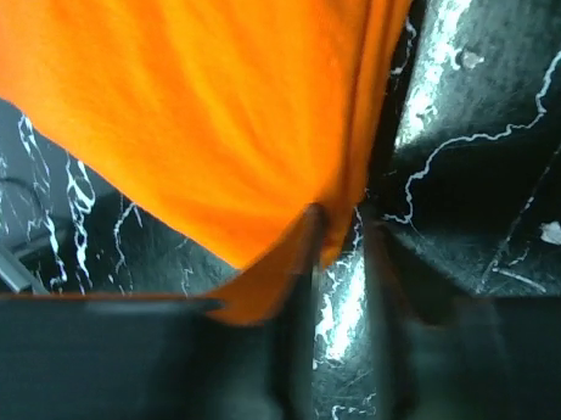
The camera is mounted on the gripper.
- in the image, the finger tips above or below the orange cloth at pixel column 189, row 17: below
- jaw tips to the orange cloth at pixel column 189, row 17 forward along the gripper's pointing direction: 5 cm
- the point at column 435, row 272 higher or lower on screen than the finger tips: lower
